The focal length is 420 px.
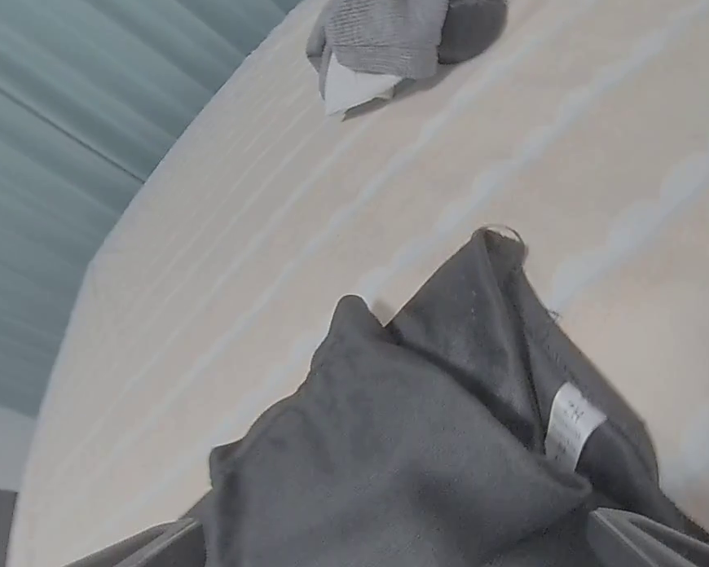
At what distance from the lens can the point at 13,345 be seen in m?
1.862

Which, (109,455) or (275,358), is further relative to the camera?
(109,455)

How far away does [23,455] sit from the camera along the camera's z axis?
6.205ft

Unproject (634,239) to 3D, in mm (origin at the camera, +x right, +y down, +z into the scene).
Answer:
(106, -18, 141)

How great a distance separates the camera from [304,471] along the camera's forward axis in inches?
7.28

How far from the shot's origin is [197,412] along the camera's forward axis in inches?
12.11

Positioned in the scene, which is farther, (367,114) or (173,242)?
(173,242)

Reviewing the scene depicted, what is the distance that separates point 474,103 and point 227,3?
1.390m

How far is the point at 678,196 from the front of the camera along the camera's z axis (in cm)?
13.5

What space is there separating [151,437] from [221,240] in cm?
21.1

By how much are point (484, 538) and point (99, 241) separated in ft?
6.275

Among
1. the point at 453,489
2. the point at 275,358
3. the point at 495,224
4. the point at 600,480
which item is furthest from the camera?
the point at 275,358

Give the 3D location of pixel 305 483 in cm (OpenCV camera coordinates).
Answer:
(-2.3, 9.1, 18.1)

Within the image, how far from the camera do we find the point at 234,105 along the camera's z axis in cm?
82.0

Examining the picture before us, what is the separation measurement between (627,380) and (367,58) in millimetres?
270

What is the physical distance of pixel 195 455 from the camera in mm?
282

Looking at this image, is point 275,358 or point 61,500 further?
point 61,500

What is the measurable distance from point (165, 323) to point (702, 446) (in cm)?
48.0

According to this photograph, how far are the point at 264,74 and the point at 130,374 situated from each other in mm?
592

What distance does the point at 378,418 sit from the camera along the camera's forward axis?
0.169 meters

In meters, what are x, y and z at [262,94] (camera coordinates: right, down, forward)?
(-0.155, -0.316, 0.675)

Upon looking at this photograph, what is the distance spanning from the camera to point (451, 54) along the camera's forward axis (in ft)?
0.929

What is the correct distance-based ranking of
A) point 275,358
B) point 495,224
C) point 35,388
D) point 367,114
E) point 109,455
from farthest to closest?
point 35,388
point 109,455
point 367,114
point 275,358
point 495,224
